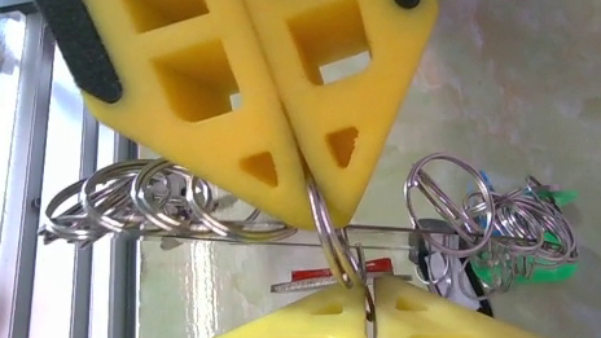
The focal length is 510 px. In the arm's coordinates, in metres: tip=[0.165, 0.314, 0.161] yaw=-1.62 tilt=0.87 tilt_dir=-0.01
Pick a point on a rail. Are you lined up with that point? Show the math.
Rail: pixel (20, 119)
Spot straight below the gripper: (387, 327)
Gap right in the picture ≈ -0.202 m
Gap up in the picture ≈ 0.110 m
Picture right, in the arm's axes = (cos(yaw), sin(yaw)) = (cos(-1.62), sin(-1.62)) = (-0.049, -0.999)
Picture up, in the arm's axes = (-sin(yaw), cos(yaw)) = (0.999, -0.049)
Move = gap right × picture right + gap up × picture up = -0.202 × (-0.049, -0.999) + 0.110 × (0.999, -0.049) = (0.120, 0.196) m
Goal = tip + move = (0.165, 0.314) + (0.120, 0.196) = (0.285, 0.510) m
Distance to move = √(0.120² + 0.196²) = 0.230 m
Lined up (within 0.02 m)? 0.230 ≥ 0.02, so no
